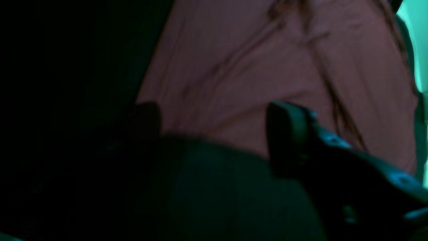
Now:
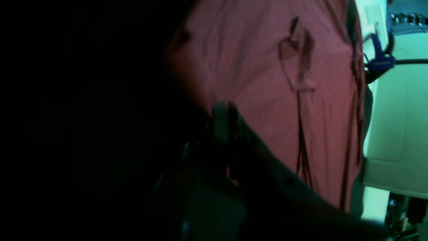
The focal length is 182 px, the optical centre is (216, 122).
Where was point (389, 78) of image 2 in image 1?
out of view
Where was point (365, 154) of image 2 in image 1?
[420, 89]
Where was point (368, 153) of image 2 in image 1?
[423, 87]
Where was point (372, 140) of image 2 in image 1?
[425, 73]
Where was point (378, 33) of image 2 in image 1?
out of view
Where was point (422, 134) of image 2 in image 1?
out of view
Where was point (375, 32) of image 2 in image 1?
out of view
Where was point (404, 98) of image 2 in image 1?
out of view
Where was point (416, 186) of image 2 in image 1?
out of view
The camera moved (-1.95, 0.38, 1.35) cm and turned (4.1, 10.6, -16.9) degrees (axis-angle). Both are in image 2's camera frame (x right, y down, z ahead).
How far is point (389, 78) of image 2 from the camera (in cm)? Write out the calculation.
Same point in image 1: out of view, so can't triangulate
Depth ≈ 80.4 cm
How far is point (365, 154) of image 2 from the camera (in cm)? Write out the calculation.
Same point in image 1: (420, 89)
Lens distortion: too large to triangulate
Depth ≈ 71.9 cm
